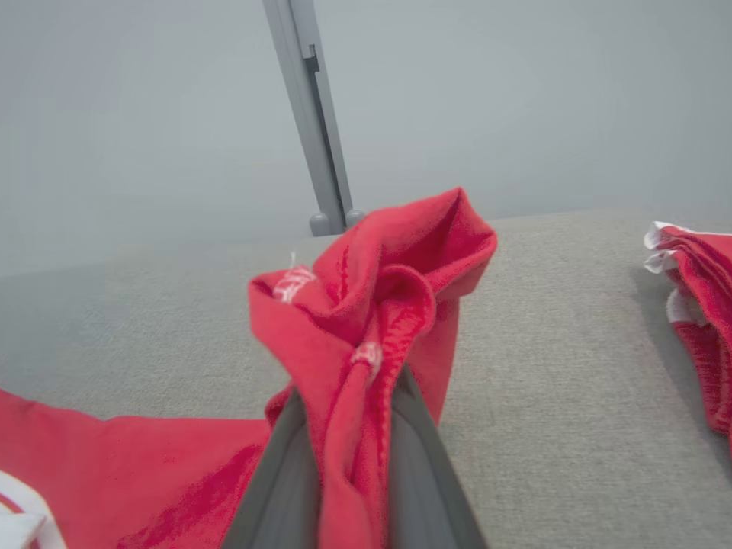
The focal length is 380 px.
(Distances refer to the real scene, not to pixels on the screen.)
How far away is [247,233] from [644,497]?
2.445 feet

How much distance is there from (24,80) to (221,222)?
0.401 metres

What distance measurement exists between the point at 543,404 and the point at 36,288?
1.754 ft

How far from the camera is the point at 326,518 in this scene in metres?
0.057

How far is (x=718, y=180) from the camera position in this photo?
2.036 feet

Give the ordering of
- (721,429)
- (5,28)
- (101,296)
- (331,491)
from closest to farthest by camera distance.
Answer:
(331,491) → (721,429) → (101,296) → (5,28)

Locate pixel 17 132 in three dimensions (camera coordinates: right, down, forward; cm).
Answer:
(-66.7, -27.4, 68.8)

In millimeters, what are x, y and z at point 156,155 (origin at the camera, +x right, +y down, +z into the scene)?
(-391, -221, 695)

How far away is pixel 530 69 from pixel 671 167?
28.4 cm

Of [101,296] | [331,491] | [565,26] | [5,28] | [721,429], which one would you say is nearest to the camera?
[331,491]

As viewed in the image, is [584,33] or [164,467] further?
[584,33]

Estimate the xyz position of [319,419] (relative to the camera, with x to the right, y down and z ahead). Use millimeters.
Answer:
(-9, 28, 69)

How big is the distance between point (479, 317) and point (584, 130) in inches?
19.51

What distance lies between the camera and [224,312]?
11.97 inches

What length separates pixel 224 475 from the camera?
16.7 centimetres

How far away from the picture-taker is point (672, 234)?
231 mm

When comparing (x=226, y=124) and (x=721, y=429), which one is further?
(x=226, y=124)

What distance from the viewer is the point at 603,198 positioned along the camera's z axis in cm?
65.9

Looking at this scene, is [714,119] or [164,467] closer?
[164,467]

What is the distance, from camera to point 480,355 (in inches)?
9.00

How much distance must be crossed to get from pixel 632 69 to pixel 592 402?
0.556m

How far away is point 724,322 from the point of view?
173mm

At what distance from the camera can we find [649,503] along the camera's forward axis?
155mm
